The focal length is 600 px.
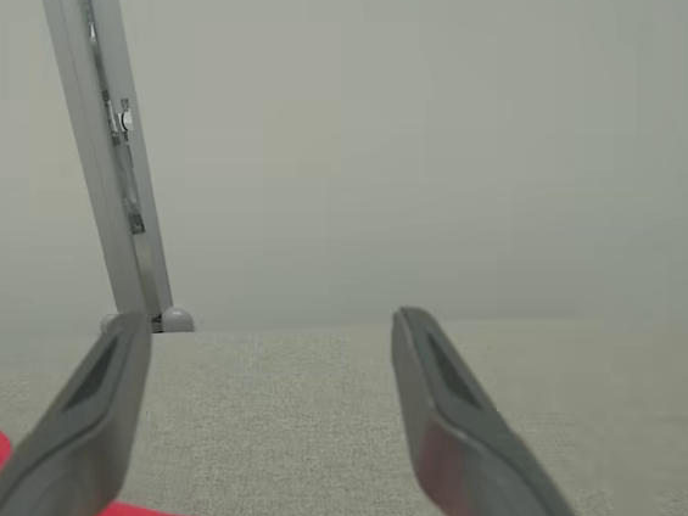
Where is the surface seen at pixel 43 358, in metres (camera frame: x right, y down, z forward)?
(-0.219, 0.073, 0.409)

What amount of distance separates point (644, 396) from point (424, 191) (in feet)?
1.182

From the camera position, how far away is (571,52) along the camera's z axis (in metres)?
0.620

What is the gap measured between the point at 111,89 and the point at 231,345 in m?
0.366

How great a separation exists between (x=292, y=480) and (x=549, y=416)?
0.482 ft

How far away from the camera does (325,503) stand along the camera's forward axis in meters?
0.277

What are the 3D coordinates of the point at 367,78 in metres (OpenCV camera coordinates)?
(0.021, -0.184, 0.628)

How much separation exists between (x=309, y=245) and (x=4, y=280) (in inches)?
15.19

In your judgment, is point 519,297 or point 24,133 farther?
point 519,297

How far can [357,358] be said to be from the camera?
40.4cm

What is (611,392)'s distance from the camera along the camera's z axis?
1.200ft

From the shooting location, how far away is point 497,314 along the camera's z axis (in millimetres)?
737

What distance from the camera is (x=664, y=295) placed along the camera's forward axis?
727 mm

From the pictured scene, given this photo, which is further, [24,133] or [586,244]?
[586,244]

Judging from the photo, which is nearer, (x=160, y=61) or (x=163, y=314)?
(x=160, y=61)

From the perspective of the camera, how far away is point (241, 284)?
2.376ft

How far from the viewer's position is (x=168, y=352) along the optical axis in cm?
40.9

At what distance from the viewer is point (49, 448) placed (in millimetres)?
71

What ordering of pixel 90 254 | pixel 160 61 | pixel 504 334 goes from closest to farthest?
1. pixel 504 334
2. pixel 160 61
3. pixel 90 254

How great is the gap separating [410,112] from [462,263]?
184mm

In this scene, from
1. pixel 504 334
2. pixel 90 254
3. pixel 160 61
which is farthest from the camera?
pixel 90 254

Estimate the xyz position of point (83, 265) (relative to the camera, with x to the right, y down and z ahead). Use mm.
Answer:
(-320, 9, 699)

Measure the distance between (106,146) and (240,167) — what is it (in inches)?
6.03
